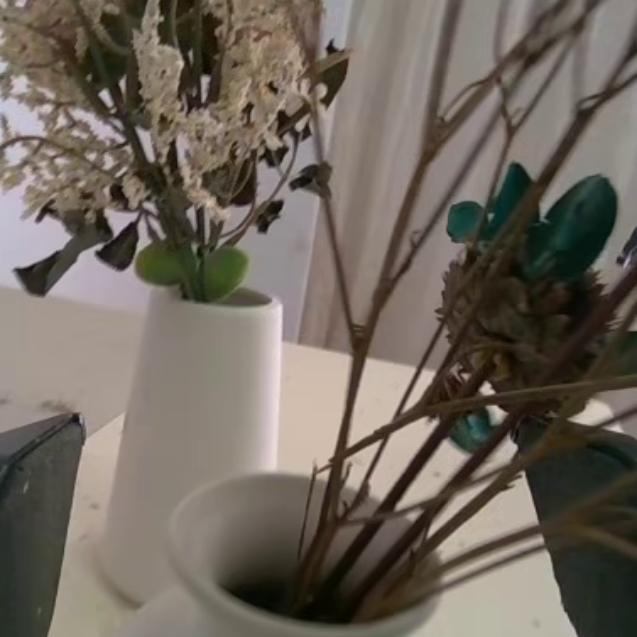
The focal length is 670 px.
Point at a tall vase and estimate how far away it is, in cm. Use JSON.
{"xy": [203, 409], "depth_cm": 27.2}
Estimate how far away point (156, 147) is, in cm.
20.6
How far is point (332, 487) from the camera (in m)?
0.132
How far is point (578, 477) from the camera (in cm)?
8.7
